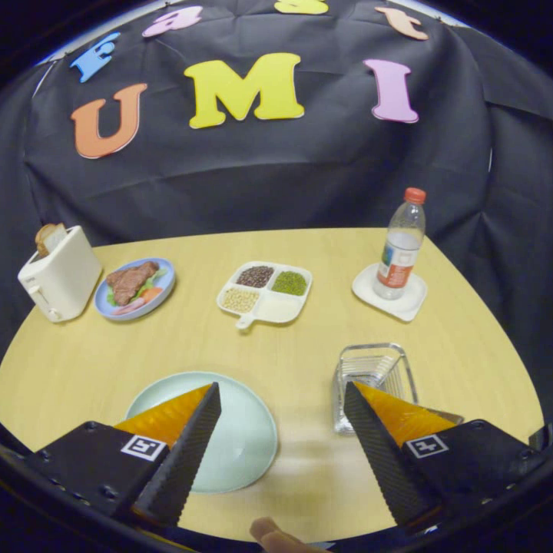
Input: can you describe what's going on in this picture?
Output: a two-jawed gripper reaches in over a table set with a toaster, a few plates, a divided dish of beans or grains, a wire basket and a bottle. behind the table hangs a dark cloth with big colorful letters on it. a bit of someone's finger seems to poke in at the bottom edge.
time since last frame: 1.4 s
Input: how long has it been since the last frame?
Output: it's been 1.4 s since the last frame.
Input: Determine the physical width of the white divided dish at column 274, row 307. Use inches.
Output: Around 6.9 in, I'd say.
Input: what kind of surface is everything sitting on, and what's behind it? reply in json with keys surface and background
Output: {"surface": "light wood-look table", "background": "black cloth with colorful letters"}
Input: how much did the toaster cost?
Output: can't tell from the photo
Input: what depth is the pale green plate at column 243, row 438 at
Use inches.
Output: Looks like 9.2 in.
